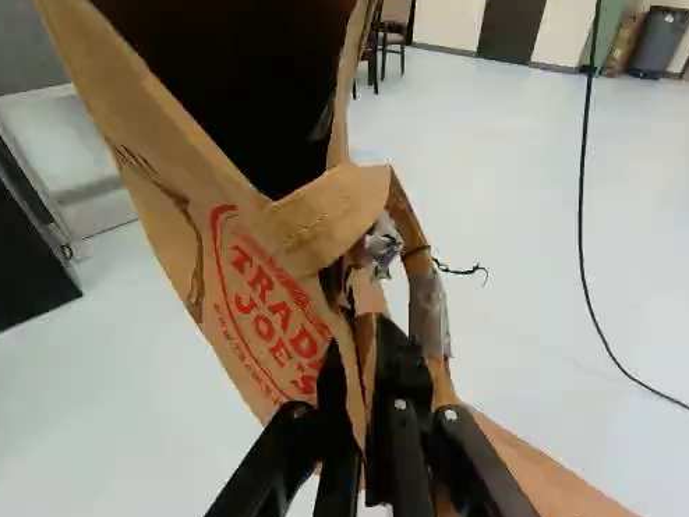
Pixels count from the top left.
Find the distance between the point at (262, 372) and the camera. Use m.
0.276
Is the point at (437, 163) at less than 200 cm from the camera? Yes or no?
no
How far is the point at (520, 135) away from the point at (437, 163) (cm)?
109.5
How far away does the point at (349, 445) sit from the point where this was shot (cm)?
11.2
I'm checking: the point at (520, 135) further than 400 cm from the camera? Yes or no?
no
